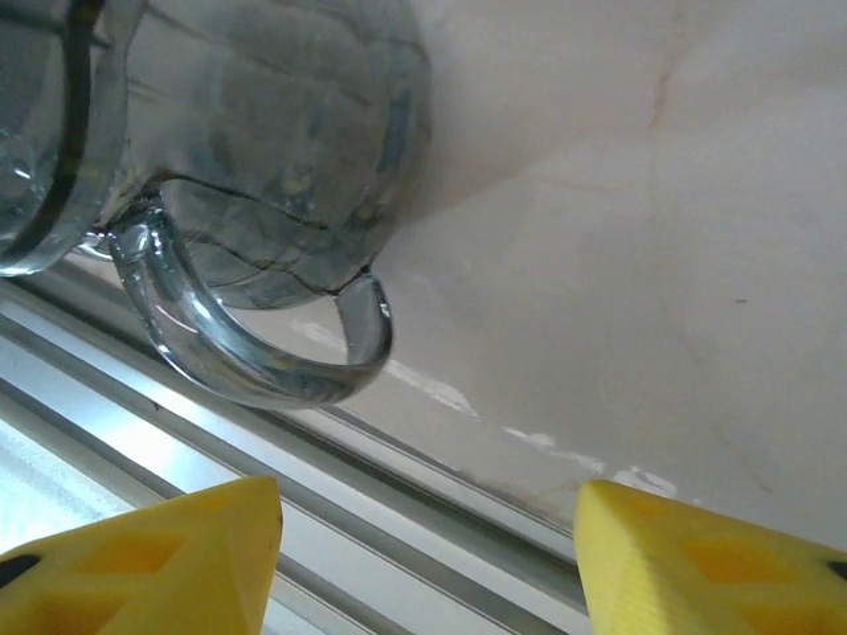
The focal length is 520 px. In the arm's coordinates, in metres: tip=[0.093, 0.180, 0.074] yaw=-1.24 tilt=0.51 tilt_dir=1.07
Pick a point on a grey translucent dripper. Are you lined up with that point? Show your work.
Grey translucent dripper: pixel (264, 146)
Spot straight below the gripper: (503, 411)
Offset right in the image: about -0.036 m
Offset up in the image: about 0.066 m
Image right, in the arm's axes = (cos(yaw), sin(yaw)) = (cos(-1.24), sin(-1.24)) = (0.325, -0.946)
Image up, in the arm's axes = (-sin(yaw), cos(yaw)) = (0.946, 0.325)
Move = offset right * image right + offset up * image up = -0.036 * (0.325, -0.946) + 0.066 * (0.946, 0.325) = (0.051, 0.056) m
New position = tip + move = (0.093, 0.180) + (0.051, 0.056) = (0.144, 0.236) m
Length of the move = sqrt(0.051^2 + 0.056^2) = 0.076 m
Lined up (within 0.02 m)? 0.076 >= 0.02, so no
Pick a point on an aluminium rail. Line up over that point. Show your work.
Aluminium rail: pixel (199, 437)
Spot straight below the gripper: (503, 411)
Offset right in the image: about -0.120 m
Offset up in the image: about -0.024 m
Image right, in the arm's axes = (cos(yaw), sin(yaw)) = (cos(-1.24), sin(-1.24)) = (0.325, -0.946)
Image up, in the arm's axes = (-sin(yaw), cos(yaw)) = (0.946, 0.325)
Move = offset right * image right + offset up * image up = -0.120 * (0.325, -0.946) + (-0.024) * (0.946, 0.325) = (-0.062, 0.106) m
New position = tip + move = (0.093, 0.180) + (-0.062, 0.106) = (0.031, 0.286) m
Length of the move = sqrt((-0.062)^2 + 0.106^2) = 0.123 m
Already lined up (within 0.02 m)? 0.123 >= 0.02, so no
